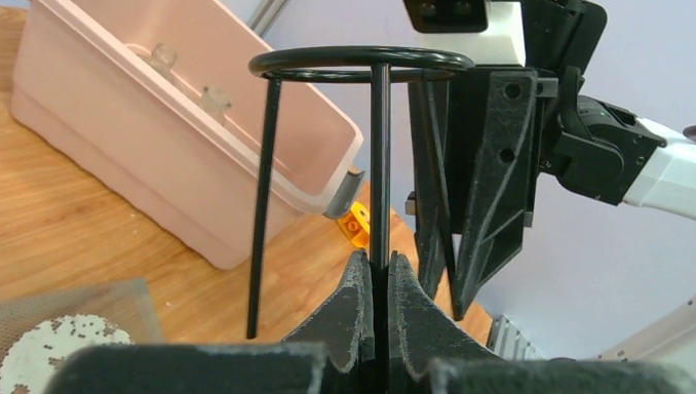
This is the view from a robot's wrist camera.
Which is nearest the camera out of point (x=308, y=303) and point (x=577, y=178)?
Point (x=577, y=178) is nearer.
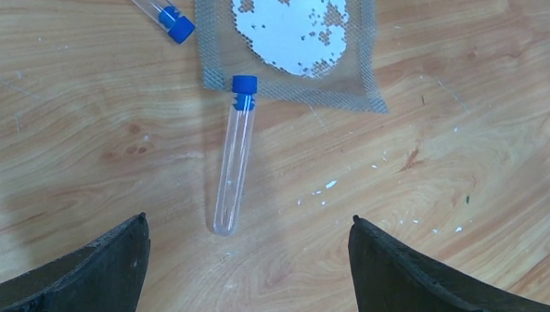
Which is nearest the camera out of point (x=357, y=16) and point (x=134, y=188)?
Point (x=134, y=188) is nearer.
